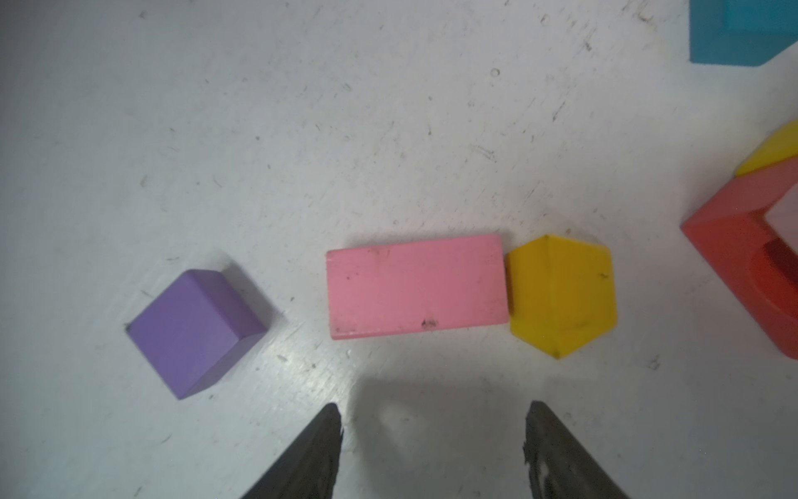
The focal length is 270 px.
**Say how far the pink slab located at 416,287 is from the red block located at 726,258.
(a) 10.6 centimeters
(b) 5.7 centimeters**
a

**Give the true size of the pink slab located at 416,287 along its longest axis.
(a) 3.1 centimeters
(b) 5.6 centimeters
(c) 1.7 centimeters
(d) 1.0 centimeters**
b

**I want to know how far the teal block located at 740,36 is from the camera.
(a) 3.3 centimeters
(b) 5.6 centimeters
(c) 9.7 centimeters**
c

